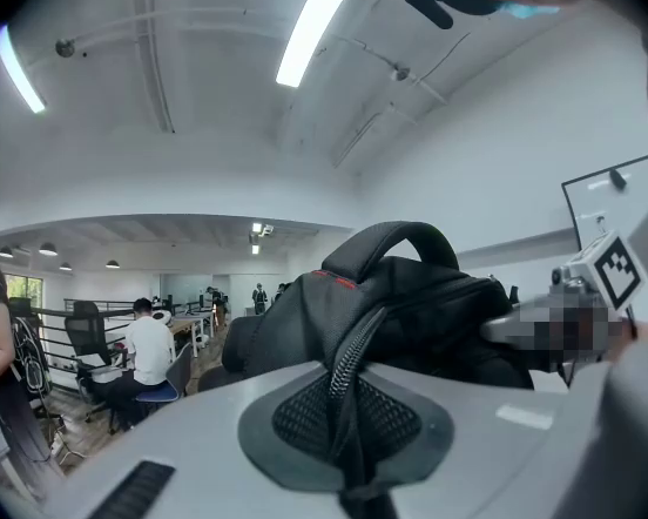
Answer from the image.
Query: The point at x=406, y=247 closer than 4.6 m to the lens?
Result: yes
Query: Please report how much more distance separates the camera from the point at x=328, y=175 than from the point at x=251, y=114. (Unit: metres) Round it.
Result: 0.7 m
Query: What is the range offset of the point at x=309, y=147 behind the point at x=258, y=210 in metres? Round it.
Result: 0.3 m
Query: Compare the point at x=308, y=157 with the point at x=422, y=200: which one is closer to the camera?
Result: the point at x=422, y=200
